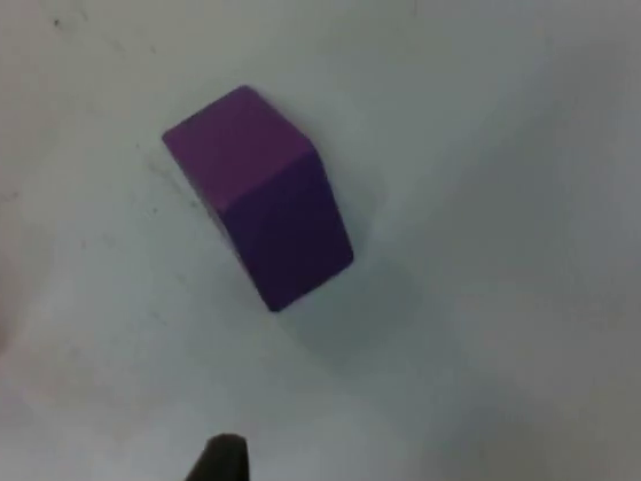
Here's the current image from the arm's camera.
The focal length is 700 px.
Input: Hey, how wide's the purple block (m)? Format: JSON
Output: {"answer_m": 0.030}
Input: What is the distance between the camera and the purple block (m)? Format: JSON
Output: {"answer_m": 0.169}
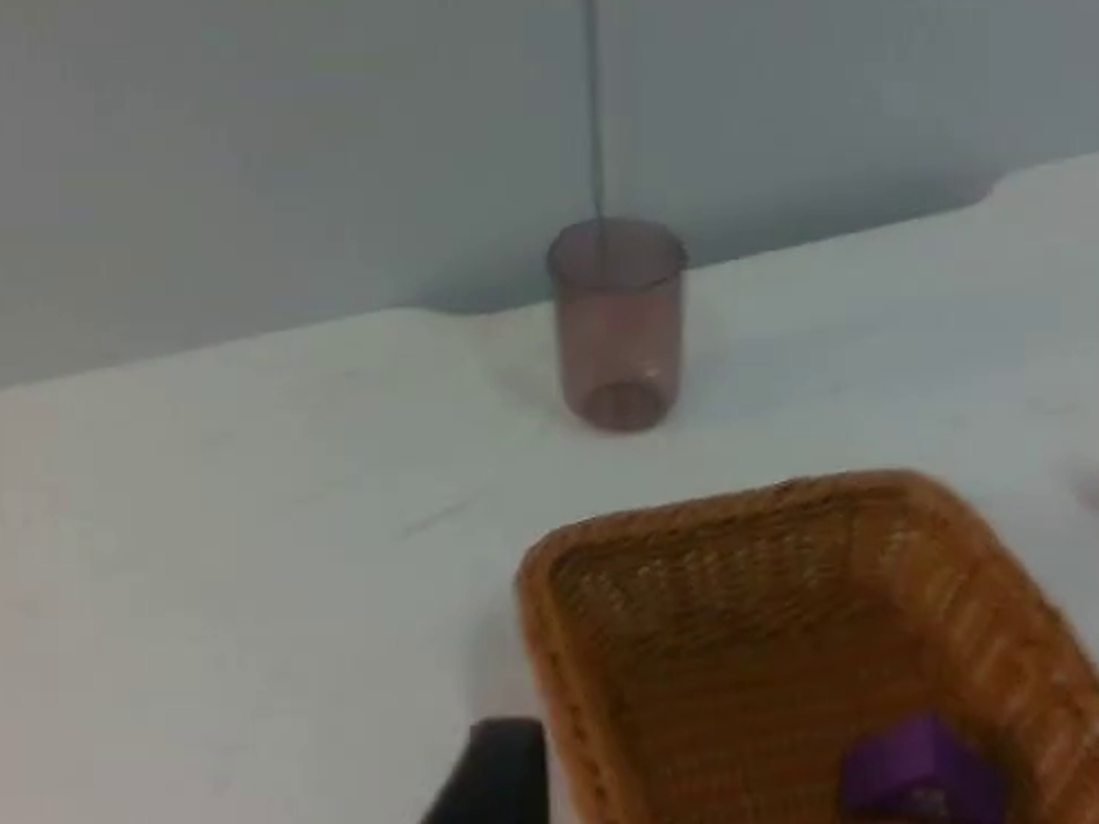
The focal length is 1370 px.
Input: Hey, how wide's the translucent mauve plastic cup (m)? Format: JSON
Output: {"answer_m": 0.065}
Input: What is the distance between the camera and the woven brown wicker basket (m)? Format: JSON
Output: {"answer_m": 0.590}
